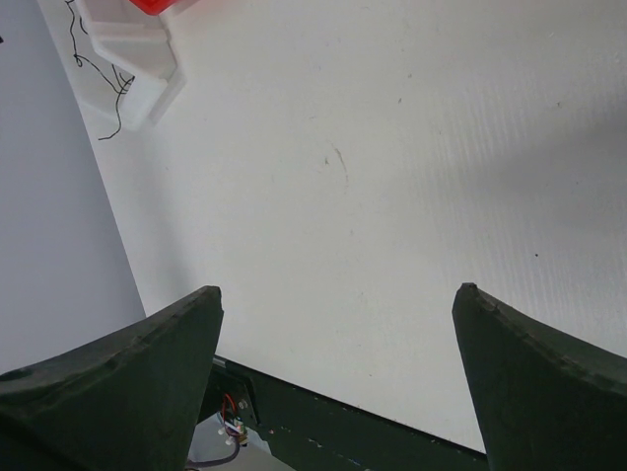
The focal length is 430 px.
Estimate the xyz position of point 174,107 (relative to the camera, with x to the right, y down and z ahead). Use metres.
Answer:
(-0.161, -0.149, 0.503)

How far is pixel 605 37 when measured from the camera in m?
0.18

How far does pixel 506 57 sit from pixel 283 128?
198 millimetres

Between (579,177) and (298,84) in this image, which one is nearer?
(579,177)

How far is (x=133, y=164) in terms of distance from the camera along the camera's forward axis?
2.139 ft

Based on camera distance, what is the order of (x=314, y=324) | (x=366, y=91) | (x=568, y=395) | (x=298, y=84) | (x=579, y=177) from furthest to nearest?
1. (x=314, y=324)
2. (x=298, y=84)
3. (x=366, y=91)
4. (x=579, y=177)
5. (x=568, y=395)

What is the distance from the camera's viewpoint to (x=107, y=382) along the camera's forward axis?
0.08 metres

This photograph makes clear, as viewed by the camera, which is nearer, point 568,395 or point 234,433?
point 568,395

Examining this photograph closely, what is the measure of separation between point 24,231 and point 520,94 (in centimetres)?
82.4

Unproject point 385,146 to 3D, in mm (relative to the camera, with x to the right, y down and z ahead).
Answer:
(50, -62, 294)

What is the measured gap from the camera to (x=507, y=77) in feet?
0.73

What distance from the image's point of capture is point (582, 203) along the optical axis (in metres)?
0.21

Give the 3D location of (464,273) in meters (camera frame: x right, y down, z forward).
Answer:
(0.099, 0.024, 0.275)

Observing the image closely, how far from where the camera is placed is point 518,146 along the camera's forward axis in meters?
0.23

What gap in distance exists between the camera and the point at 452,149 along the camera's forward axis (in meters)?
0.26

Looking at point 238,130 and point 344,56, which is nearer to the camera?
point 344,56

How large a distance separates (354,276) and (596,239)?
18.7 cm

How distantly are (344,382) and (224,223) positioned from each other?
0.728 ft

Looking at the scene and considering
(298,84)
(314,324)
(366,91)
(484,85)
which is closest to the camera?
(484,85)

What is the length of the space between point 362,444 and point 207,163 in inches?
13.40

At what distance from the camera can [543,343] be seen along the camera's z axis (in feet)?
0.28

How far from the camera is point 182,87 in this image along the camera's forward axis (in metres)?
0.48
